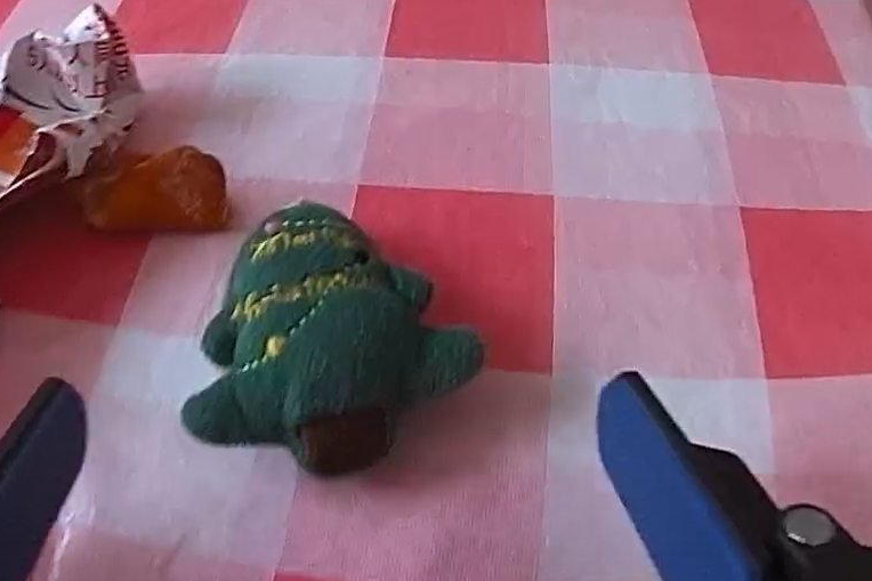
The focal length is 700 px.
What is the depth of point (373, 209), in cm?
19.3
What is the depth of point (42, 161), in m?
0.18
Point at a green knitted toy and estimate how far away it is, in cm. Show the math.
Pixel: (324, 337)
Opposite edges: (258, 444), (391, 265)
Apparent size = √((391 - 258)² + (444 - 265)²) = 223 px
Actual size ≈ 4.9 cm
Depth = focal length × actual size / apparent size = 700 × 4.9 / 223 = 15.4 cm
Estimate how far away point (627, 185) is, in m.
0.19
